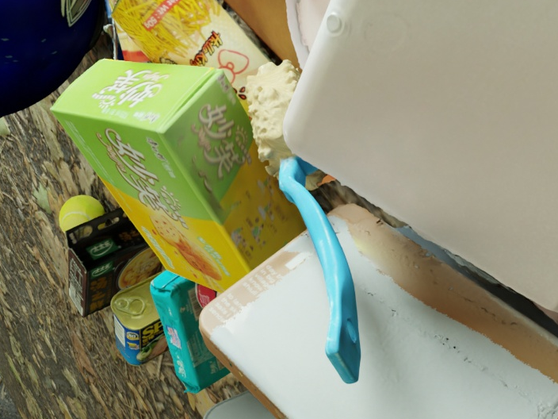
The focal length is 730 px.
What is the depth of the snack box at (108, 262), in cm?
89.4
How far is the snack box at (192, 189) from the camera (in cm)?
59.7
